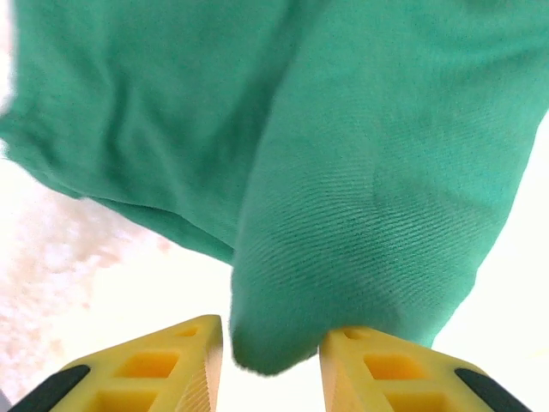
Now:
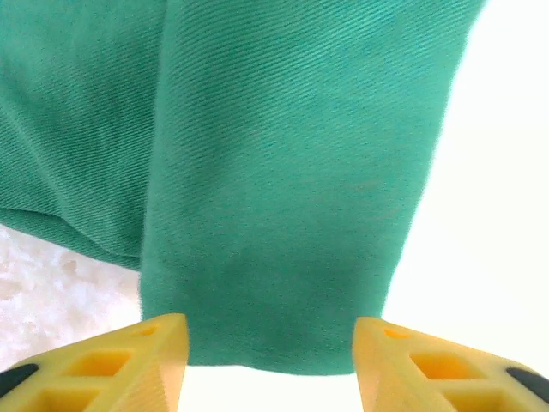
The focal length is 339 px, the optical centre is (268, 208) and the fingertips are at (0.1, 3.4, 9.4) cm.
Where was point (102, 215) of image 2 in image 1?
[218, 214]
